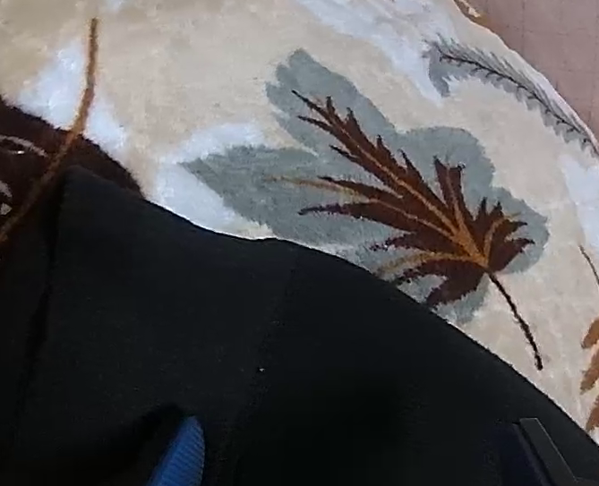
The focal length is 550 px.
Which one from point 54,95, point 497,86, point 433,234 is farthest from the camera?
point 497,86

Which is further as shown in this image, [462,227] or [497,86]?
[497,86]

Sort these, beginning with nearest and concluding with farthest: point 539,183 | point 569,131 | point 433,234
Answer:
point 433,234, point 539,183, point 569,131

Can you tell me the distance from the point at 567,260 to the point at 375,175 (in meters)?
0.13

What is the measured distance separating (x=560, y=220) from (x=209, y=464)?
0.768 ft

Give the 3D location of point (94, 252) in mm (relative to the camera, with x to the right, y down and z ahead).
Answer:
(-48, 2, 124)

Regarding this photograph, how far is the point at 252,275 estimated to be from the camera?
0.473 ft

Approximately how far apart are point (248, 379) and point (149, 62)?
10.3cm

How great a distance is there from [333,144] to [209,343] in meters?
0.10

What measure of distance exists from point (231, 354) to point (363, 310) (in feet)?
0.14

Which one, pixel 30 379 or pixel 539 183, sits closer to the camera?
pixel 30 379

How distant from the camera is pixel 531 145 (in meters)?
0.30

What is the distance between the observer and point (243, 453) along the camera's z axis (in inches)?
4.87

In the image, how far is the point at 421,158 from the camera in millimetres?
225

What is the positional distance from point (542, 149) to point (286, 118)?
0.623 feet

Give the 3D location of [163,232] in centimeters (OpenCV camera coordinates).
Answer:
(-3.4, -0.3, 13.6)

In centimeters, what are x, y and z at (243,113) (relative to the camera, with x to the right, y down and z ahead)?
(-1.9, -4.3, 18.0)

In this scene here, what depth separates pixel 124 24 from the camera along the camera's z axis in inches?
6.38

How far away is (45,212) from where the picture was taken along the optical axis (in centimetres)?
12.3

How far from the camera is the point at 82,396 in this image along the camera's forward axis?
108 millimetres

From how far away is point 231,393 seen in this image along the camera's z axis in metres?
0.13

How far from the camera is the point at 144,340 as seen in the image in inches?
4.80

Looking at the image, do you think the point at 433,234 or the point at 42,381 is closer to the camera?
the point at 42,381
